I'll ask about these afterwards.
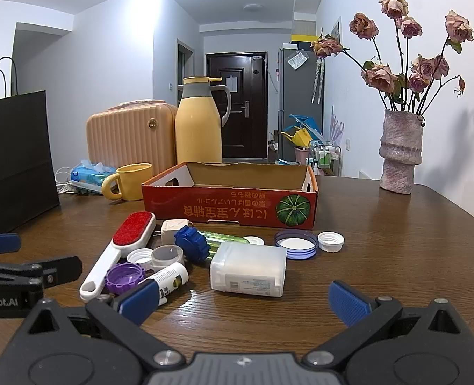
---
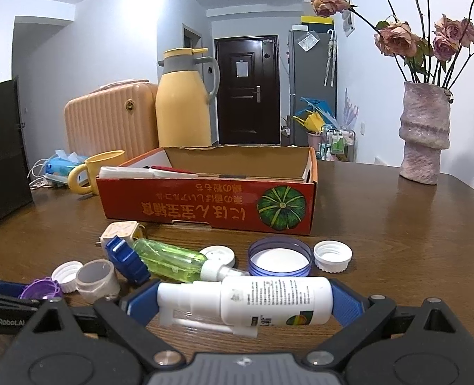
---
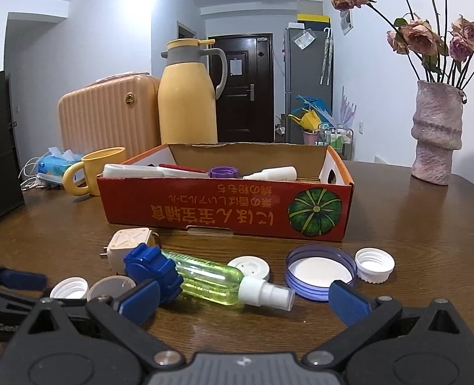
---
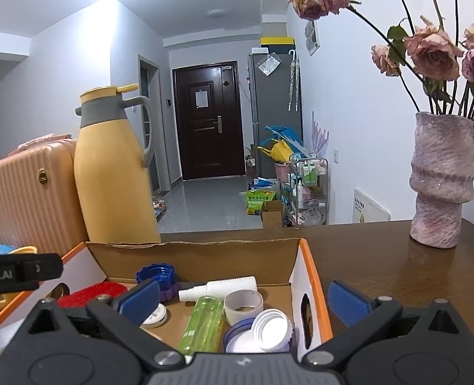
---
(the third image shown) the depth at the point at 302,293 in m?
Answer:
0.20 m.
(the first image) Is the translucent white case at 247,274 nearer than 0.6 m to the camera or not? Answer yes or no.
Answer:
Yes.
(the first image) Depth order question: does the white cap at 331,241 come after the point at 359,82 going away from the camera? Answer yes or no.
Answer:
No.
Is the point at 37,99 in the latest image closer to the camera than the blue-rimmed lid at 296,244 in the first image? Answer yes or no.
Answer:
No.
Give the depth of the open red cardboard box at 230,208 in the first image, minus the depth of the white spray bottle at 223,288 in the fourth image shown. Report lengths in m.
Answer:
0.16 m.
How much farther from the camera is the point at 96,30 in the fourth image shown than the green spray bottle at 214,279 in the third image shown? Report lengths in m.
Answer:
1.96 m.
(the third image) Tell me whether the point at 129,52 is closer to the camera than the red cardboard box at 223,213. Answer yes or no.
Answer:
No.
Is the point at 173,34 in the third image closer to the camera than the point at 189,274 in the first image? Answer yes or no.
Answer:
No.
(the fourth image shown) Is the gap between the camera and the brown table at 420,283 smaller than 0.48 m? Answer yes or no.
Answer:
Yes.
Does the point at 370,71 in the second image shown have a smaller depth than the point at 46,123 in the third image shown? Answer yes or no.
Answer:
Yes.
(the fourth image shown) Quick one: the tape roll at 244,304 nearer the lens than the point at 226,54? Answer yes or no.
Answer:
Yes.
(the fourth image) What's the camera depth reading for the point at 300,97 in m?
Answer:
2.72 m.
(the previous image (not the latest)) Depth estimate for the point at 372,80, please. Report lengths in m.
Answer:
1.44 m.
